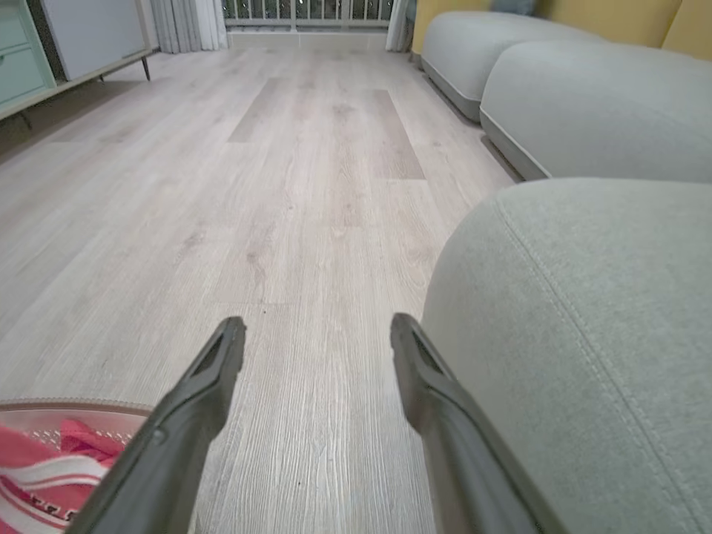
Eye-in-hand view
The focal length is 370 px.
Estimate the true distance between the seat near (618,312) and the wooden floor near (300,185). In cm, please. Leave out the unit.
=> 104.7
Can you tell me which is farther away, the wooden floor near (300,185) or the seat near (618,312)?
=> wooden floor
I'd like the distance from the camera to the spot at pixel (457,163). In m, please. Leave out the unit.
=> 1.394
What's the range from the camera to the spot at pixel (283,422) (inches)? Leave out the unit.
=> 21.7
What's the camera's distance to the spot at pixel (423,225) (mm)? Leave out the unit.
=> 1037
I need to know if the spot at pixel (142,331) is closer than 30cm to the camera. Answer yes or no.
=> no
